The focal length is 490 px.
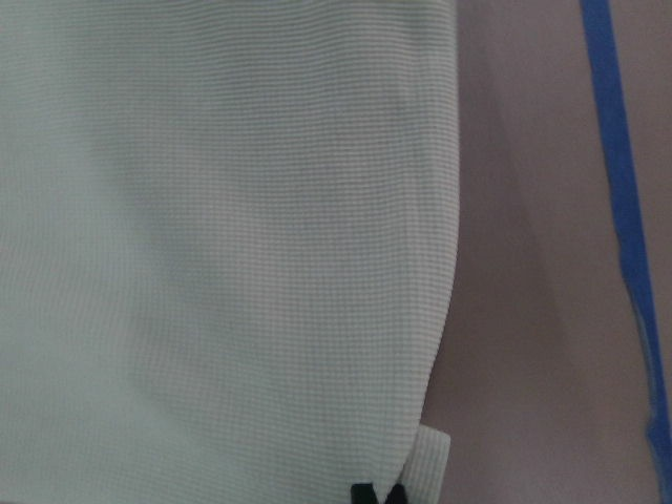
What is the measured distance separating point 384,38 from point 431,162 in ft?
0.157

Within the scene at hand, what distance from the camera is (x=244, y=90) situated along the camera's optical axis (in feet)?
0.606

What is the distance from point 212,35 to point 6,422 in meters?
0.178

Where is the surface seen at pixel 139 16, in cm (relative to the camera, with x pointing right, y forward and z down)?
(-7.8, 19.0, -9.2)

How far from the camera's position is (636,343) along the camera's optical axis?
18.3 cm

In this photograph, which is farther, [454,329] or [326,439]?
[454,329]

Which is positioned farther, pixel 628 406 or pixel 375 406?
pixel 628 406

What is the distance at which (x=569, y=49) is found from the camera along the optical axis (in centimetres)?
17.8

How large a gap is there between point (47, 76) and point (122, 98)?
3.5 cm

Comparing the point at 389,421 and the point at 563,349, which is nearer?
the point at 389,421

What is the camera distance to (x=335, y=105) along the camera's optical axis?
17.8 centimetres

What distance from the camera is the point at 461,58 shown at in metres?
0.183

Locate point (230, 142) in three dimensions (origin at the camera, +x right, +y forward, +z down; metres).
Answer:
(-0.041, 0.187, -0.042)

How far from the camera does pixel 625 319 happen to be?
183mm

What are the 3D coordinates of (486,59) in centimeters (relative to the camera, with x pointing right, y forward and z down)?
(5.6, 18.2, -7.2)

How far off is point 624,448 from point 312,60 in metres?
0.190

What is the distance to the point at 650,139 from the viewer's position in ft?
0.581

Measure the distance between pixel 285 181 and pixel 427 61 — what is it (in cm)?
6.7

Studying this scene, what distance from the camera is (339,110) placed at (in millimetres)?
177

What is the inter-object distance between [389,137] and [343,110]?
0.019 meters

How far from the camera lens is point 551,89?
0.590ft
